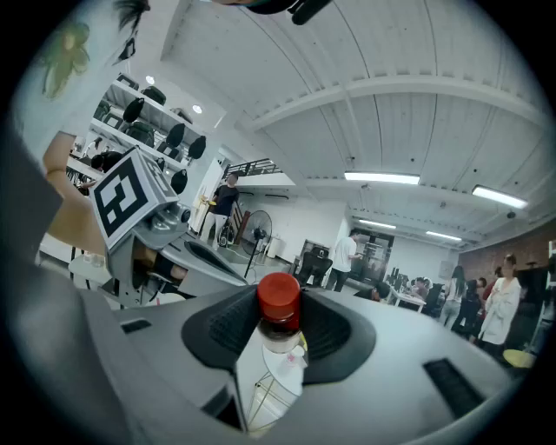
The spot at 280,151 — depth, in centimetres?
275.1 cm
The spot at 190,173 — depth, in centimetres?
158.2 cm
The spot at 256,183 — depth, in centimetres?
505.8 cm
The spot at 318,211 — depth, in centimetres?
447.7 cm
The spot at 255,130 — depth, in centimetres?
218.5 cm
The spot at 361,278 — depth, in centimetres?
494.9 cm
